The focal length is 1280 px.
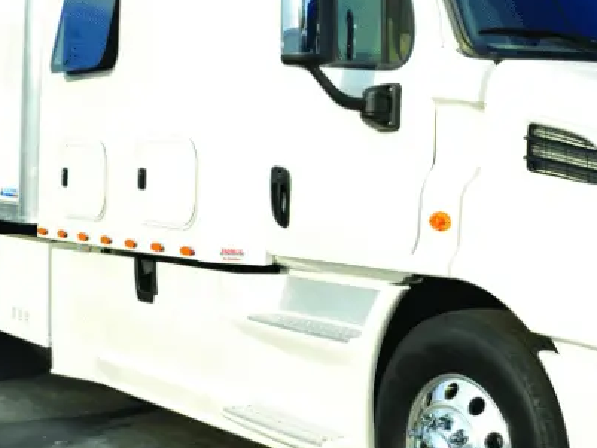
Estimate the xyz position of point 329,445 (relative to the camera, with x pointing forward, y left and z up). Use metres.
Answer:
(5.19, -0.13, -0.88)

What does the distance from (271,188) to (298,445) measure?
3.63ft

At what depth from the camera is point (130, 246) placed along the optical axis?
6.68 m

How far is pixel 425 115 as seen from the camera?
4823 millimetres

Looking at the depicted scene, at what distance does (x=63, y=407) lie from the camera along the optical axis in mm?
8087

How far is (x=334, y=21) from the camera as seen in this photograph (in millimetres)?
4954

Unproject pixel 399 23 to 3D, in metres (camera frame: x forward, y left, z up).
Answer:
(4.96, -0.39, 0.78)

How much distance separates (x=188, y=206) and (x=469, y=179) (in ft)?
6.27

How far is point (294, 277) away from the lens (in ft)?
18.4

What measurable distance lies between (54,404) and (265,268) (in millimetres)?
2883

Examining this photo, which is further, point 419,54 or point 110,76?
point 110,76

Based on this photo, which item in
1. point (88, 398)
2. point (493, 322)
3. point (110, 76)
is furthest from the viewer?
point (88, 398)

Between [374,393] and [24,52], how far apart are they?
3787 millimetres

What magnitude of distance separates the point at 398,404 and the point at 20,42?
407cm

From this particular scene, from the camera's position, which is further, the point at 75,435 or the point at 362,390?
the point at 75,435

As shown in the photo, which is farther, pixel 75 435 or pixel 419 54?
pixel 75 435

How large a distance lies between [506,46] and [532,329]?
1.12 meters

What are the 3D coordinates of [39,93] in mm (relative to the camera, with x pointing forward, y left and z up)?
(7821, 1519, 781)

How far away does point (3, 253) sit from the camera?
839 cm

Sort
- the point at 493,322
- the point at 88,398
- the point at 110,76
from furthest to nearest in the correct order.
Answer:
1. the point at 88,398
2. the point at 110,76
3. the point at 493,322

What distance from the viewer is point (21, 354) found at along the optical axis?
10.0 m

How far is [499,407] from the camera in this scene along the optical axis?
4.43m

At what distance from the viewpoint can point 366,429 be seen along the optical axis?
504 cm
